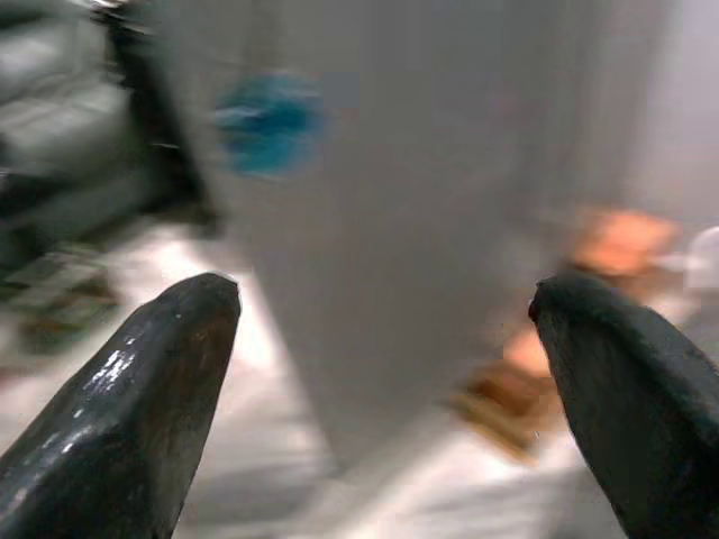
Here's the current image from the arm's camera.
Is the spot at (223, 355) more in the foreground than the spot at (438, 518)?
(A) No
(B) Yes
=> B
Is the spot at (673, 235) more in the foreground than the spot at (180, 386)?
(A) Yes
(B) No
=> B
Is the spot at (595, 414) more in the foreground than the spot at (618, 268)?
(A) Yes
(B) No
=> A
What's the range from the camera to the spot at (184, 440)?
(A) 4 cm
(B) 13 cm
(C) 7 cm
(D) 2 cm
=> C
Say how far the spot at (673, 235) is from the spot at (223, 355).
(A) 225 cm
(B) 153 cm
(C) 331 cm
(D) 104 cm
=> D
